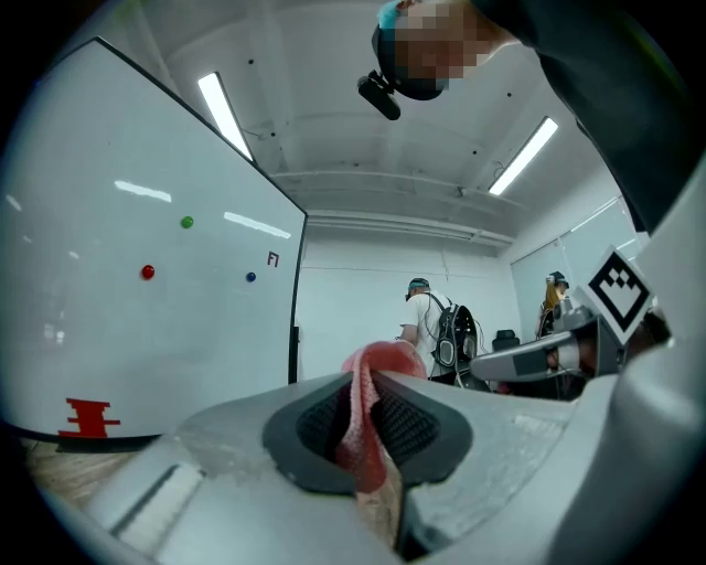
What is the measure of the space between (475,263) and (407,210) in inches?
66.54

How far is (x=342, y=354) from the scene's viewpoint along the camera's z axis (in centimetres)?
230.2

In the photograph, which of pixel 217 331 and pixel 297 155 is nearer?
pixel 217 331

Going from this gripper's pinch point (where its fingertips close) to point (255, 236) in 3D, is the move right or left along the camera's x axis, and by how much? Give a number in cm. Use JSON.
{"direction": "left", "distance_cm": 37.6}

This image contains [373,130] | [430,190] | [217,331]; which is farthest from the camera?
[430,190]

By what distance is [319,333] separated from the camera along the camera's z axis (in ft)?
7.90

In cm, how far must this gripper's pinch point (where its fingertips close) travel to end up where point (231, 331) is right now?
53.5

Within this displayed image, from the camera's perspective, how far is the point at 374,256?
279.3cm

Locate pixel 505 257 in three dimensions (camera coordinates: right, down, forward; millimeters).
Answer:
(3176, -573, 2804)

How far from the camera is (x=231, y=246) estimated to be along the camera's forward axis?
458mm

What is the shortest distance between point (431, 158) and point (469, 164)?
26.60 inches

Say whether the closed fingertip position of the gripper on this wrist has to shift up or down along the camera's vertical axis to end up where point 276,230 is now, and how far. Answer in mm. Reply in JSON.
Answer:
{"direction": "up", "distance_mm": 281}

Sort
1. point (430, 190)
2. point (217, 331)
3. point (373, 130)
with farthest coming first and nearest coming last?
1. point (430, 190)
2. point (373, 130)
3. point (217, 331)

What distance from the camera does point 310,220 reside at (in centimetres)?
253.0

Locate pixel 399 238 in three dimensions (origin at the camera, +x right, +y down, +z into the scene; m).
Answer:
(0.798, -0.832, 2.905)

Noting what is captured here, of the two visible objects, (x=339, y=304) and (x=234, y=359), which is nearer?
(x=234, y=359)

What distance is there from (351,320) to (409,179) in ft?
8.14

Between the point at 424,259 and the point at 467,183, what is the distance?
1.69 m

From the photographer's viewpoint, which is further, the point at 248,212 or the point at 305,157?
the point at 305,157

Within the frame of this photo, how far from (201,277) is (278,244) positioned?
332 millimetres

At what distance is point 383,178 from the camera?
245.1 cm

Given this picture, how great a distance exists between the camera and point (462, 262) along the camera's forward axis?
9.247 ft

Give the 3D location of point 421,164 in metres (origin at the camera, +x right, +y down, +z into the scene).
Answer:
(1.086, -1.974, 2.288)

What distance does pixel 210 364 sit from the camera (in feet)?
1.20

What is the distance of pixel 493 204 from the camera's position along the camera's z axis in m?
2.55

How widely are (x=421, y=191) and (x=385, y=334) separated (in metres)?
2.48

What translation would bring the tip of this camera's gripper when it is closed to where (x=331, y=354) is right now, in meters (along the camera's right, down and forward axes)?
(-0.364, 0.972, 2.195)
